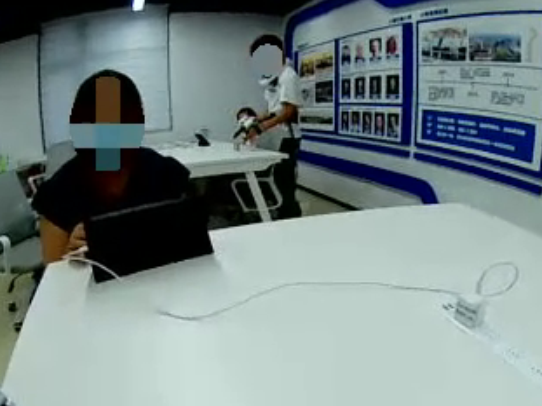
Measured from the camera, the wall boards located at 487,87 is 207 centimetres away.
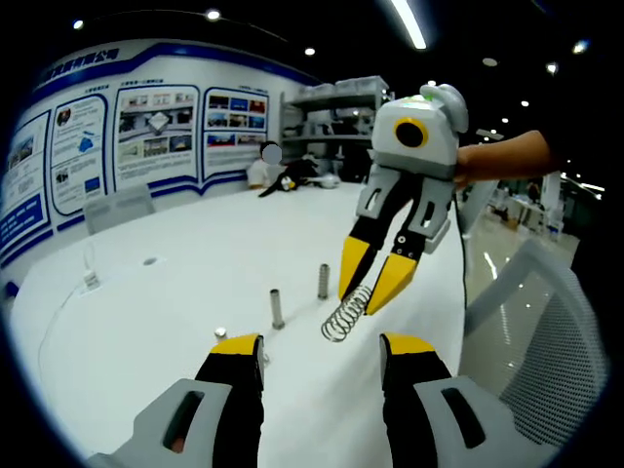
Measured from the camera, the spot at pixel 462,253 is 48 centimetres away.
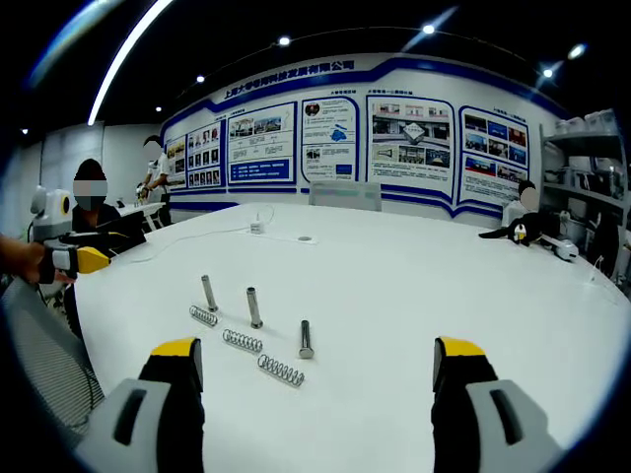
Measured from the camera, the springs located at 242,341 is 22 centimetres away.
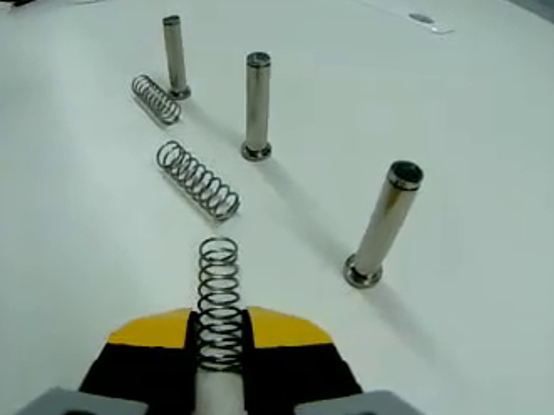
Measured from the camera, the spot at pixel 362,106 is 24 centimetres away.
